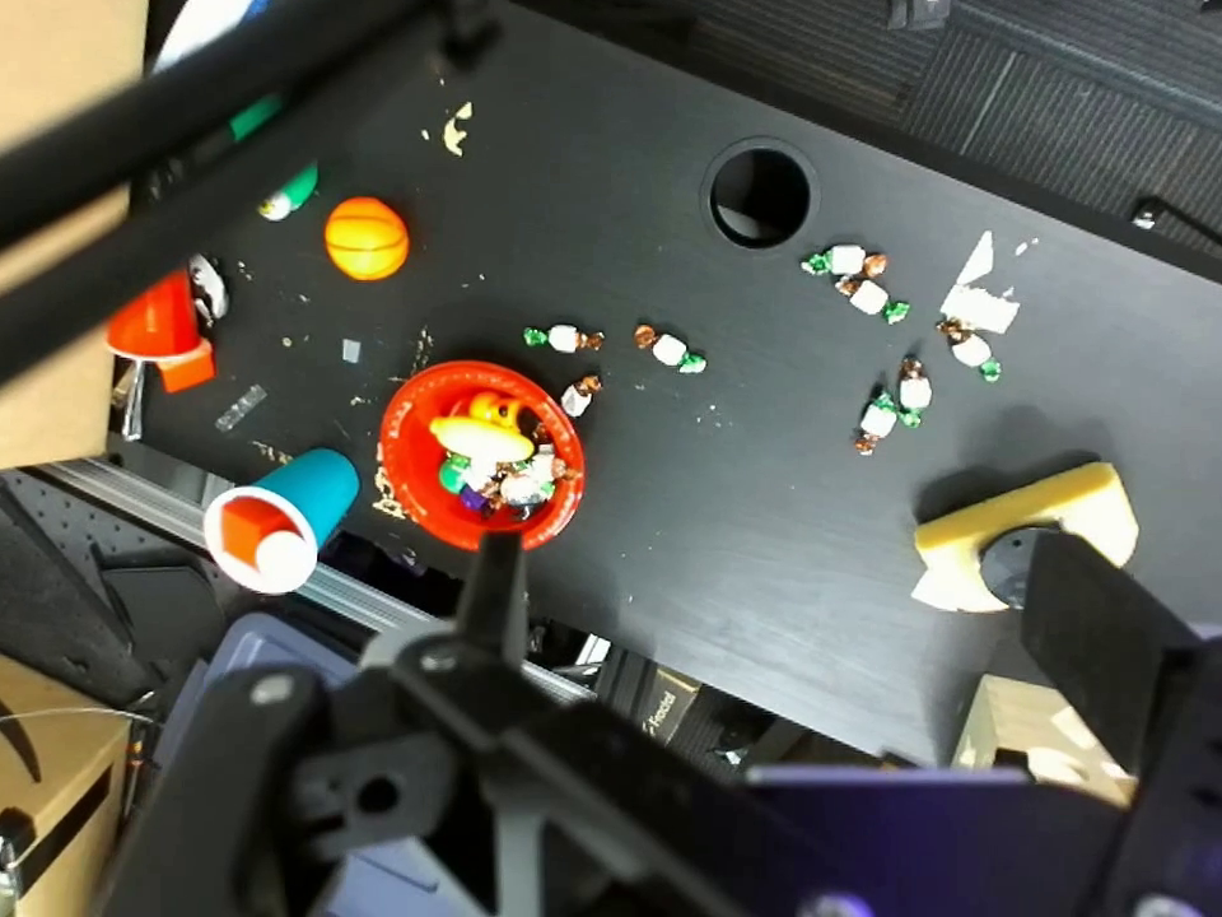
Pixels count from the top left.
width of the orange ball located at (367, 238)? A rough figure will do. Approximately 65 mm
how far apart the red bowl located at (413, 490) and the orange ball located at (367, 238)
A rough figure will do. Approximately 211 mm
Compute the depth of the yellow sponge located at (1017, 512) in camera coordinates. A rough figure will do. Approximately 713 mm
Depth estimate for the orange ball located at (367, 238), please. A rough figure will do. Approximately 722 mm
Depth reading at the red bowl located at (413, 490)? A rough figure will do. Approximately 794 mm
